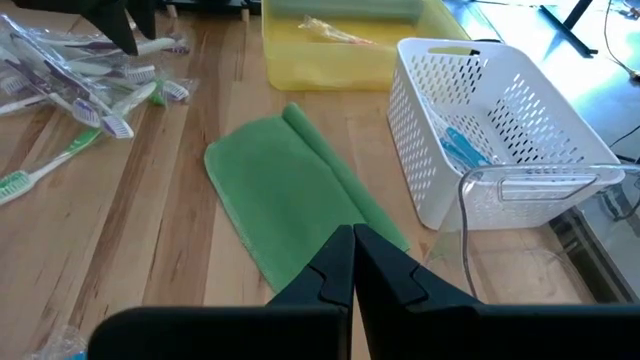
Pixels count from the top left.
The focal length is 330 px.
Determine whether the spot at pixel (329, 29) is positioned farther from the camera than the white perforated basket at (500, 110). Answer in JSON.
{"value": true}
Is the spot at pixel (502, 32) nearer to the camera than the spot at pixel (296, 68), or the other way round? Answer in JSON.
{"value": "spot at pixel (296, 68)"}
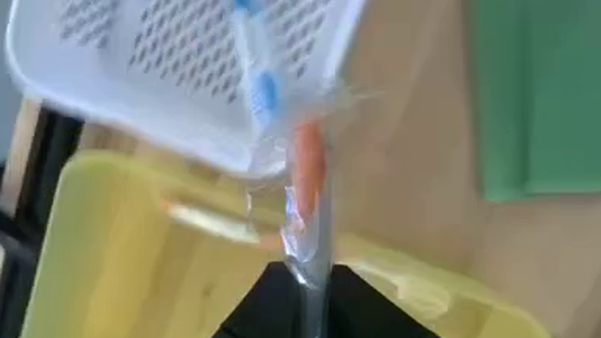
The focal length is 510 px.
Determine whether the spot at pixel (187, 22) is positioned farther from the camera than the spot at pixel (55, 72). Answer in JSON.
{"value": true}
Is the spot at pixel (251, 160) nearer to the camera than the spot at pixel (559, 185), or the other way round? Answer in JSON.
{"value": "spot at pixel (251, 160)"}
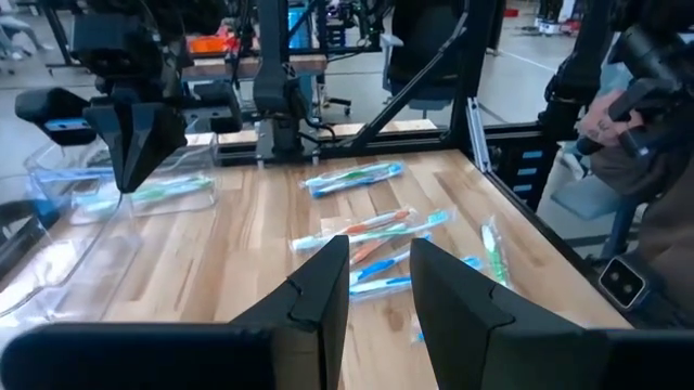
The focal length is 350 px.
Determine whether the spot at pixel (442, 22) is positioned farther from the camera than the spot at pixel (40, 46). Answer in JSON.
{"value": false}
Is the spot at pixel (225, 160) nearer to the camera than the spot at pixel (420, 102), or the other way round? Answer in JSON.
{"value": "spot at pixel (225, 160)"}
